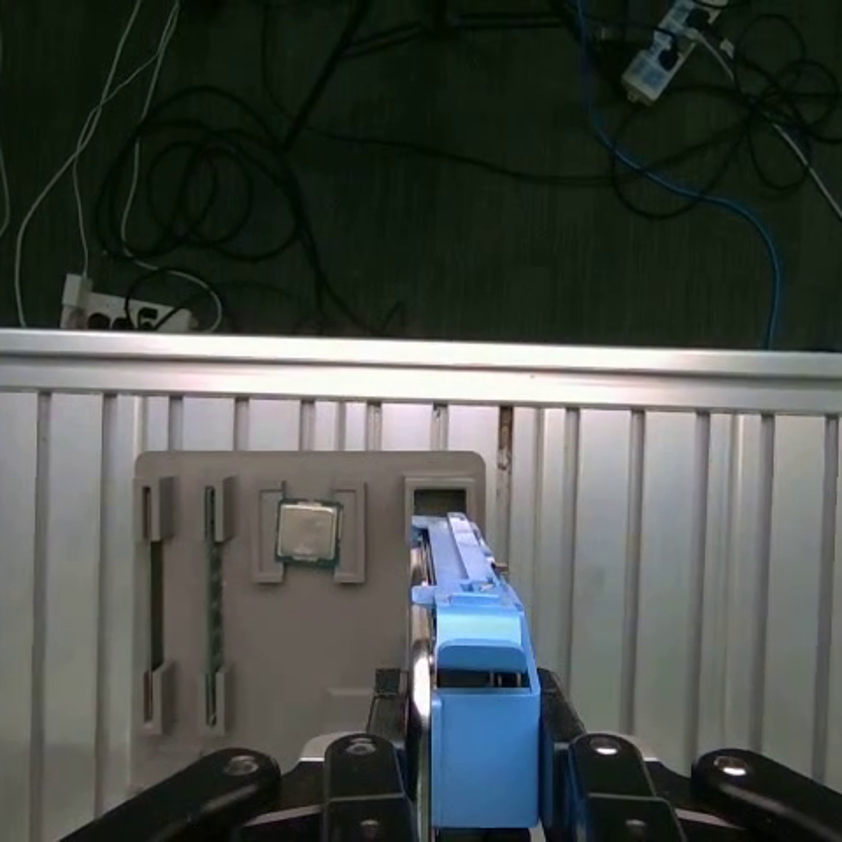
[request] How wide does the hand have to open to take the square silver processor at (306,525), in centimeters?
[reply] 3.6 cm
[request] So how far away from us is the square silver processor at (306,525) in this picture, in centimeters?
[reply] 39.9 cm
